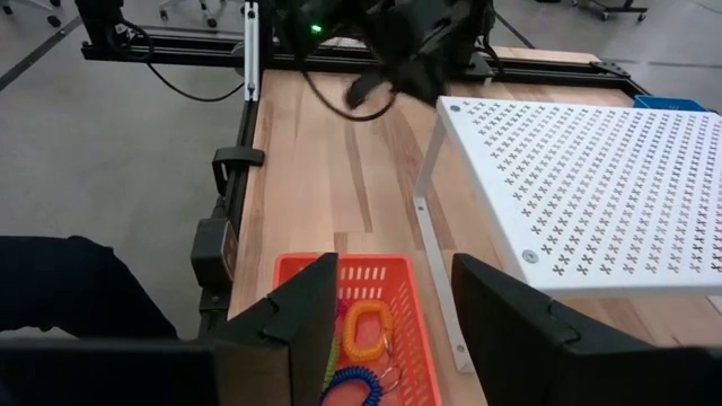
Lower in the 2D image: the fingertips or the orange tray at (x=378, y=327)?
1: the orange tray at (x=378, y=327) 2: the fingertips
1: the orange tray at (x=378, y=327)
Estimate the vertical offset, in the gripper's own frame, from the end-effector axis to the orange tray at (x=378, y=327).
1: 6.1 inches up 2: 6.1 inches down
2: 6.1 inches down
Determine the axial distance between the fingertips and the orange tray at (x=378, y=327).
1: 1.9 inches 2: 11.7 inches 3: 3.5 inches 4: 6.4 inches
4: 6.4 inches
